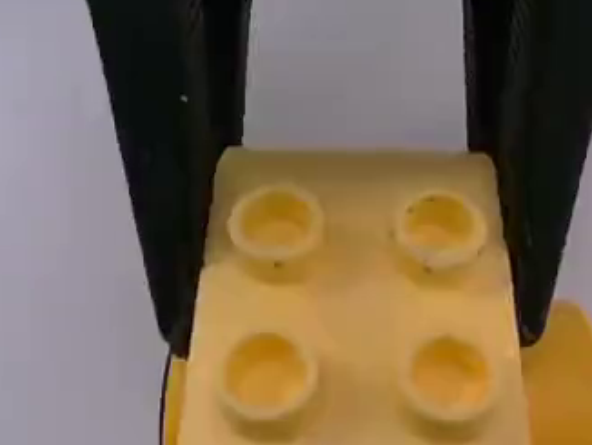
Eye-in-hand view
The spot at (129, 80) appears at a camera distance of 3 inches.
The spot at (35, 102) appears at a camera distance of 7 inches.
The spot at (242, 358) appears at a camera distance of 3 inches.
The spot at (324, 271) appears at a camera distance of 3 inches.
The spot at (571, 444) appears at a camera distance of 3 inches.
